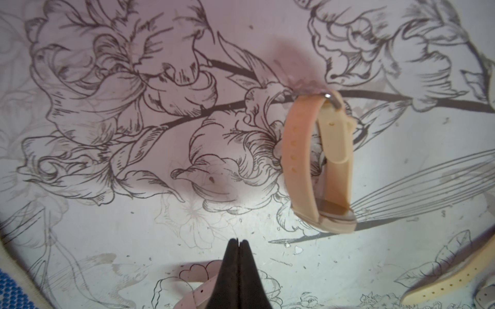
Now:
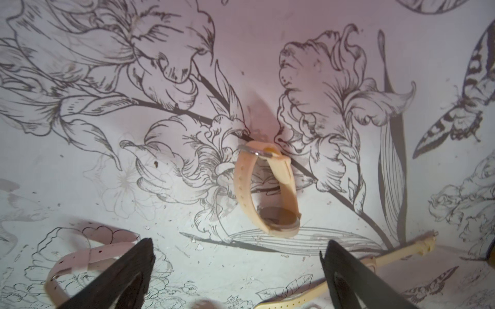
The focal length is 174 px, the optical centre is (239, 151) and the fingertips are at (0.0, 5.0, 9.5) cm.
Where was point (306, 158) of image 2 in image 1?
[381, 79]
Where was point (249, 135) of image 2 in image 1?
[292, 93]
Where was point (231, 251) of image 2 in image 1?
[337, 240]
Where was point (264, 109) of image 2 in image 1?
[295, 52]
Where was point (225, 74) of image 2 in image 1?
[233, 41]
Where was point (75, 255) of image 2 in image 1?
[182, 302]
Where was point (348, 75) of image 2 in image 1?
out of view
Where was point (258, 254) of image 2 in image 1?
[373, 231]
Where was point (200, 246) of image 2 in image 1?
[298, 248]
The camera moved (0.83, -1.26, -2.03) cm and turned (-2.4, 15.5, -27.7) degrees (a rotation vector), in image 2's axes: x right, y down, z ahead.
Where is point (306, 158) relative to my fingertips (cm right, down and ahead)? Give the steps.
Match in image 1: (381, 79)
Lens distortion: small
With the camera's turn undone = (381, 79) rotated by (2.4, -15.5, 27.7) degrees = (332, 136)
Disparity in x = 332 - 306 = 26 px
Pixels from centre = 332 - 239 = 93 px
Depth = (focal length × move right - pixels from centre × move ahead) / disparity = (174 × 0.83 - 93 × (-2.03)) / 26 = (144.42 - (-188.79)) / 26 = 333.21 / 26 = 12.8 cm
Right of the camera = (x - centre x) × depth / focal length = (306 - 239) × 12.8 / 174 = 4.9 cm
Down from the camera = (y - centre y) × depth / focal length = (158 - 151) × 12.8 / 174 = 0.5 cm
Offset = (right, down, depth) - fingertips = (4.9, 0.5, 12.8) - (0.0, 5.0, 9.5) = (4.9, -4.5, 3.3) cm
Between the fingers? no
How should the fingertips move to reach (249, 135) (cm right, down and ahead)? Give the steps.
Match in image 1: (292, 93)
Lens distortion: small
With the camera's turn undone = (292, 93) rotated by (2.4, -15.5, 27.7) degrees = (267, 108)
Disparity in y = 108 - 135 = -27 px
Pixels from centre = 108 - 151 = -43 px
Depth = (focal length × move down - pixels from centre × move ahead) / disparity = (174 × (-1.26) - (-43) × (-2.03)) / (-27) = (-219.24 - 87.29) / (-27) = -306.53 / (-27) = 11.4 cm
Right of the camera = (x - centre x) × depth / focal length = (249 - 239) × 11.4 / 174 = 0.7 cm
Down from the camera = (y - centre y) × depth / focal length = (135 - 151) × 11.4 / 174 = -1.0 cm
Offset = (right, down, depth) - fingertips = (0.7, -1.0, 11.4) - (0.0, 5.0, 9.5) = (0.7, -6.0, 1.9) cm
Between the fingers? no
